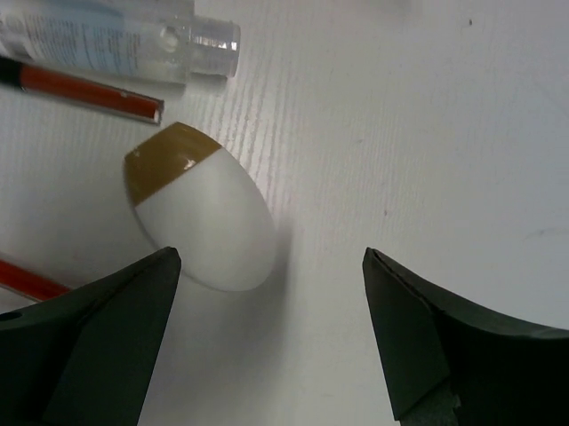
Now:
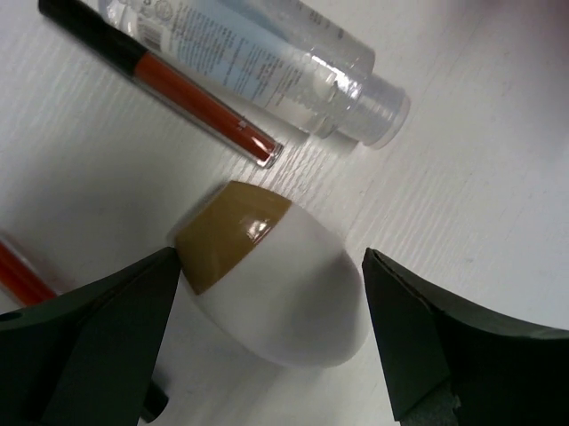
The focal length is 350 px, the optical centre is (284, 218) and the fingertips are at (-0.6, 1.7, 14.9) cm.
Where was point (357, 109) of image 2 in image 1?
[198, 48]
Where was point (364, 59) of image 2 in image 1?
[183, 7]
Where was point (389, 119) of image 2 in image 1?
[228, 47]
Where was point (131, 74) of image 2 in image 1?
[19, 85]
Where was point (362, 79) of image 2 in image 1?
[188, 22]
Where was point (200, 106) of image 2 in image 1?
[87, 92]
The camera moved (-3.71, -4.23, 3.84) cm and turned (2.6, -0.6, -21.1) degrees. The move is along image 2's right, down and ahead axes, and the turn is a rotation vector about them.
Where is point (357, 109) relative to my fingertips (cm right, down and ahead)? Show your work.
In image 1: (198, 48)
Lens distortion: small
Corrected for the turn = (198, 48) rotated by (-2.6, 0.6, 21.1) degrees = (266, 49)
Disparity in x = 266 - 357 = -91 px
Pixels from centre = 266 - 284 = -18 px
Depth = (focal length * move right - pixels from centre * move ahead) / disparity = (350 * (-3.71) - (-18) * 3.84) / (-91) = (-1298.5 - (-69.12)) / (-91) = -1229.38 / (-91) = 13.5 cm
Right of the camera = (x - centre x) * depth / focal length = (357 - 284) * 13.5 / 350 = 2.8 cm
Down from the camera = (y - centre y) * depth / focal length = (109 - 218) * 13.5 / 350 = -4.2 cm
Offset = (right, down, depth) - fingertips = (2.8, -4.2, 13.5) - (-0.6, 1.7, 14.9) = (3.4, -5.9, -1.4) cm
Is that point where the fingertips would close? no
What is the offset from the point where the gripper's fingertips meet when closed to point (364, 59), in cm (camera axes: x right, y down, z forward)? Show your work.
In image 1: (183, 7)
Lens distortion: small
Corrected for the turn = (183, 7) rotated by (-2.6, 0.6, 21.1) degrees = (267, 8)
Disparity in x = 267 - 364 = -97 px
Pixels from centre = 267 - 284 = -17 px
Depth = (focal length * move right - pixels from centre * move ahead) / disparity = (350 * (-3.71) - (-17) * 3.84) / (-97) = (-1298.5 - (-65.28)) / (-97) = -1233.22 / (-97) = 12.7 cm
Right of the camera = (x - centre x) * depth / focal length = (364 - 284) * 12.7 / 350 = 2.9 cm
Down from the camera = (y - centre y) * depth / focal length = (59 - 218) * 12.7 / 350 = -5.8 cm
Offset = (right, down, depth) - fingertips = (2.9, -5.8, 12.7) - (-0.6, 1.7, 14.9) = (3.5, -7.5, -2.2) cm
Is that point where the fingertips would close? no
